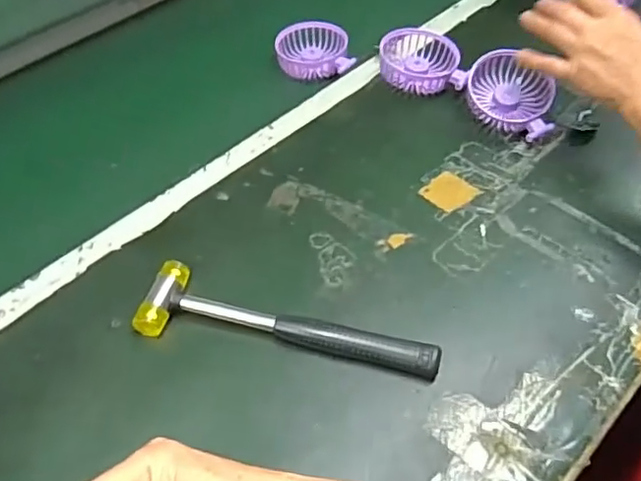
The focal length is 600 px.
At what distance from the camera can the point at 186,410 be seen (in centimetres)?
44.8

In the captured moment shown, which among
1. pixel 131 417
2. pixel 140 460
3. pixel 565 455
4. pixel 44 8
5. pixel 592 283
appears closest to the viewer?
pixel 140 460

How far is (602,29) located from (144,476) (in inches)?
20.71

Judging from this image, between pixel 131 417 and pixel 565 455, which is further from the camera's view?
pixel 131 417

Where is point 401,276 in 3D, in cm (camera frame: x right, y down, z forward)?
(7.0, 3.1, 51.4)

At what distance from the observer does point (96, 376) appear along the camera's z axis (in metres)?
0.475

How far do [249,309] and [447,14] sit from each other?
519 millimetres

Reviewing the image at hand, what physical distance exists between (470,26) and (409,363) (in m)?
0.483

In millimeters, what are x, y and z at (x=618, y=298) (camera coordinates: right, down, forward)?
(254, 49, 495)

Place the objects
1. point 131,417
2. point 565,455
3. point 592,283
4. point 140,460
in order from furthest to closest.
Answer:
1. point 592,283
2. point 131,417
3. point 565,455
4. point 140,460

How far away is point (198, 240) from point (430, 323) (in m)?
0.220

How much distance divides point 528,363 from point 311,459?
0.608 feet

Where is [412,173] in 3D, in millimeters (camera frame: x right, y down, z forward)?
(92, -67, 593)

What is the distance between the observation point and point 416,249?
0.532 meters

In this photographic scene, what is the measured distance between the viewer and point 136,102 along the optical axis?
75.5 centimetres

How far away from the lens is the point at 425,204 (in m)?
0.567

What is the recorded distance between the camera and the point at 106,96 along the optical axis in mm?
755

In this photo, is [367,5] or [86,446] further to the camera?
[367,5]

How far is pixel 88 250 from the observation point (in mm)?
560

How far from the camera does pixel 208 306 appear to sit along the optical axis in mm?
490

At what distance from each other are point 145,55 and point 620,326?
0.655 m

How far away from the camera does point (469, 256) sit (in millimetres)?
524

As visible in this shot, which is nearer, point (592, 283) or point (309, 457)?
point (309, 457)
